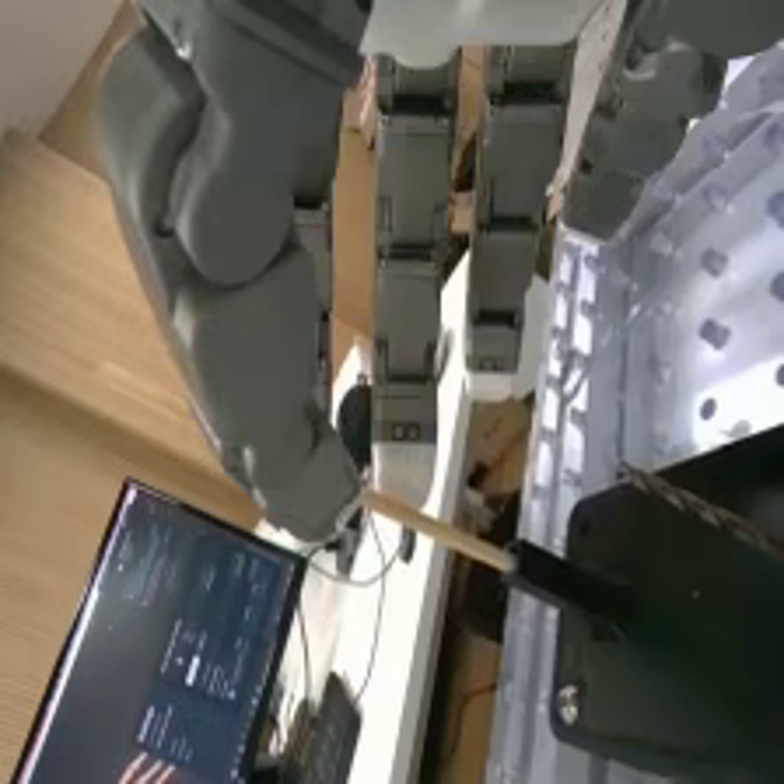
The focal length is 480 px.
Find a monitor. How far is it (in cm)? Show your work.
Pixel: (166, 666)
Endpoints: (72, 631), (269, 705)
Apparent size = sqrt((269 - 72)**2 + (705 - 631)**2) = 210 px
Actual size ~ 32.2 cm
Distance from the camera = focal length * actual size / apparent size = 480 * 32.2 / 210 = 73.6 cm
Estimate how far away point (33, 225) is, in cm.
234.8
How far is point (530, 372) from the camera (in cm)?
68.8
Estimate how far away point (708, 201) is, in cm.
20.2
